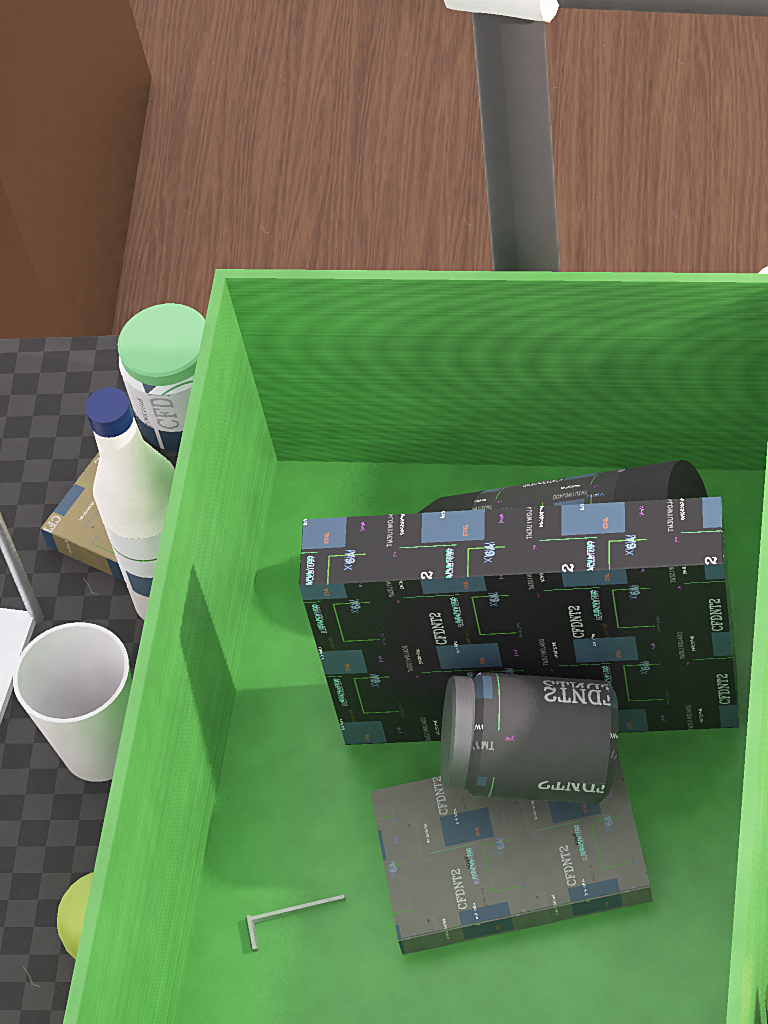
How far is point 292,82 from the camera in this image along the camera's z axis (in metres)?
3.801

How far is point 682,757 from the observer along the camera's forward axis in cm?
215.3

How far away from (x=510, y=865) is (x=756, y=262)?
156.5 centimetres

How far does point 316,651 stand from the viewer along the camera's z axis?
2247mm

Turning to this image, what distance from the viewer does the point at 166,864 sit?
6.744 ft

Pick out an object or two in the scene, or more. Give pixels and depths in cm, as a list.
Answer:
- hex key [284,912]: 212.2 cm
- jar [529,737]: 205.3 cm

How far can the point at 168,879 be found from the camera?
81.17 inches

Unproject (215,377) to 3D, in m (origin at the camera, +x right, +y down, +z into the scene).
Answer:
(-0.116, -0.093, 2.157)

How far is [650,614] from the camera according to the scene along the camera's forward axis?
2048mm

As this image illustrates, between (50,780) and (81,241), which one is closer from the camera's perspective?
(50,780)

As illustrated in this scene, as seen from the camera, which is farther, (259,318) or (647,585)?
(259,318)

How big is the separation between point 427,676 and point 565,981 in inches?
8.86

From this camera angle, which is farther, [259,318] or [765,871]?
[259,318]

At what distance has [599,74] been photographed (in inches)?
147.13

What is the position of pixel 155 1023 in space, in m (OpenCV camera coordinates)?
(-0.149, 0.334, 2.037)

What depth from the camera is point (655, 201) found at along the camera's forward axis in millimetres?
3610

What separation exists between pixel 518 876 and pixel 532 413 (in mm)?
358

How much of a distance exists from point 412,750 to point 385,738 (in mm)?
21
